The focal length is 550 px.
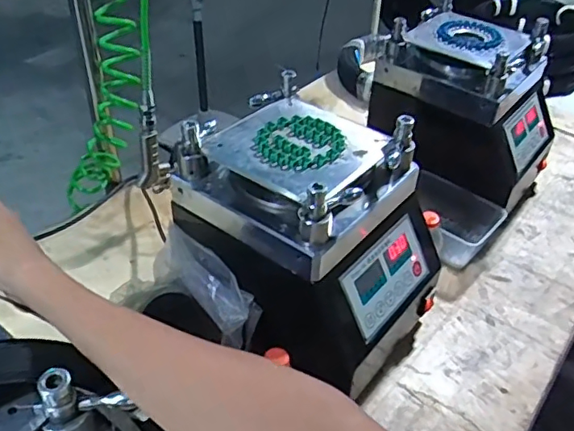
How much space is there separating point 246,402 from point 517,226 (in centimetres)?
75.1

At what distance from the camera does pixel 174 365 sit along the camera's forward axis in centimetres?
37.6

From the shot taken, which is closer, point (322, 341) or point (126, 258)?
point (322, 341)

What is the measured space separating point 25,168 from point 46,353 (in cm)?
223.8

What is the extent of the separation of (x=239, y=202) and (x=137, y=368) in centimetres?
28.8

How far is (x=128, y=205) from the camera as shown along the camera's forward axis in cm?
96.8

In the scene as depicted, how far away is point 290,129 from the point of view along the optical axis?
0.660 meters

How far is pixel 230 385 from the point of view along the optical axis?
0.357 m

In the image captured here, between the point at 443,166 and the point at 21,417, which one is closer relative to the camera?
the point at 21,417

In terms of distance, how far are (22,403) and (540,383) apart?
0.621 meters

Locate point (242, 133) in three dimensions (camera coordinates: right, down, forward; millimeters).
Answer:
(-53, -97, 657)

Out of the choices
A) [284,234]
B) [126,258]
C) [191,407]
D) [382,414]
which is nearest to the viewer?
[191,407]

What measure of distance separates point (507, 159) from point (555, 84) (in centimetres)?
64.1

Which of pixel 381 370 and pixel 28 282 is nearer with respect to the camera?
pixel 28 282

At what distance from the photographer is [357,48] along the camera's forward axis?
1.350 m

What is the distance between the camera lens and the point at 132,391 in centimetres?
37.3

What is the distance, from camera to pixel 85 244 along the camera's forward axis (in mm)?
895

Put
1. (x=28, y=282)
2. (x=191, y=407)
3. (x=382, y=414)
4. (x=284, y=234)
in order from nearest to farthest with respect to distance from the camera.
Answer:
(x=191, y=407) → (x=28, y=282) → (x=284, y=234) → (x=382, y=414)

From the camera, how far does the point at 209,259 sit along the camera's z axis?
680mm

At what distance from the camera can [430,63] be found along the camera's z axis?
0.912 m

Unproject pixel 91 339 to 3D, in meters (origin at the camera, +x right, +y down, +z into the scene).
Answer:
(-0.135, 0.085, 0.388)

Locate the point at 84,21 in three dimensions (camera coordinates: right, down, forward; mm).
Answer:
(-297, -285, 826)

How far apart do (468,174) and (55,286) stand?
0.699m
